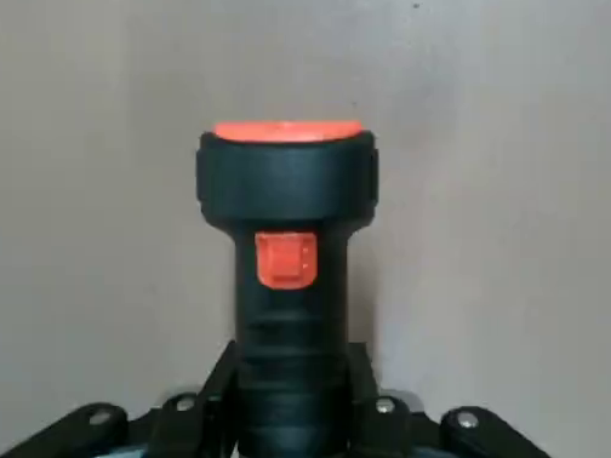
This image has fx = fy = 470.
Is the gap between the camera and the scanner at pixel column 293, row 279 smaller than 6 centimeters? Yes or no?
No
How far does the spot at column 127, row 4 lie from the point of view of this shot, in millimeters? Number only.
199
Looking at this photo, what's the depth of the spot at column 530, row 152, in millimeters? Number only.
195
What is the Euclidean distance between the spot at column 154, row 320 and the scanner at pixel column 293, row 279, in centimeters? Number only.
12.9
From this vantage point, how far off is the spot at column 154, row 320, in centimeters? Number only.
22.6
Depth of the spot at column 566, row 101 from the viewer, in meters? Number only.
0.190
